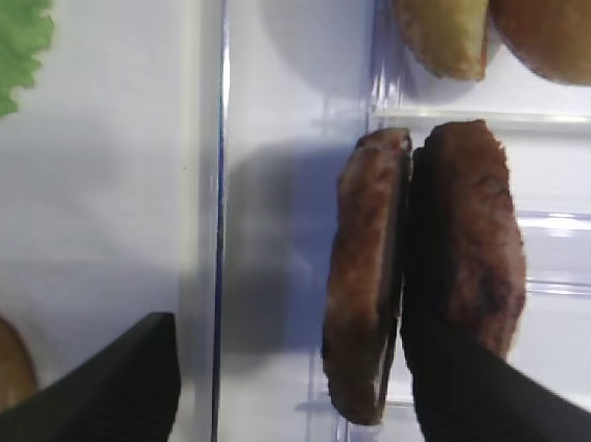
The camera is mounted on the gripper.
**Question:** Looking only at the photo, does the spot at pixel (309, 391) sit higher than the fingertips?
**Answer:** no

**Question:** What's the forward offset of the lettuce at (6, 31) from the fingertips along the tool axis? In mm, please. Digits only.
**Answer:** 107

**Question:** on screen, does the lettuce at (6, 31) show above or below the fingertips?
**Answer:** above

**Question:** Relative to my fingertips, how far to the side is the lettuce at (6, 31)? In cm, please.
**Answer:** left 11.1

